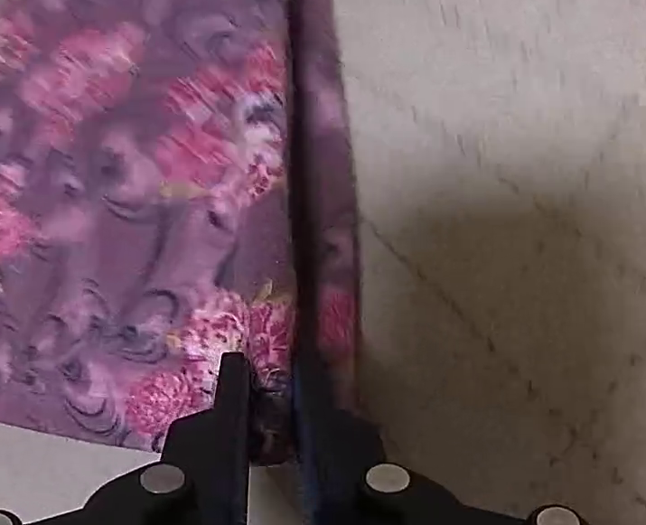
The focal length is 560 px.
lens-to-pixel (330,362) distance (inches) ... 5.8
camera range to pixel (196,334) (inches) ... 6.1
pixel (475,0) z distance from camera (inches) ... 6.1
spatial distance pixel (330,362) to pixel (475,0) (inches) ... 4.6
